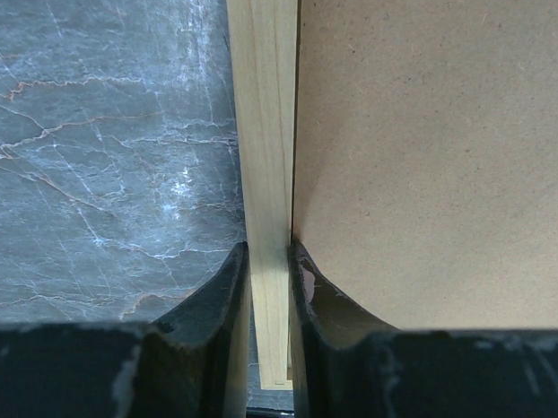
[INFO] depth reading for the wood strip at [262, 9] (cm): 9.1
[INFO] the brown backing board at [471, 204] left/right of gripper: right
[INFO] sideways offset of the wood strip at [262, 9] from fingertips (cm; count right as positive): -0.1
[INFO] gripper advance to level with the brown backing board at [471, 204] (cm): 0.8
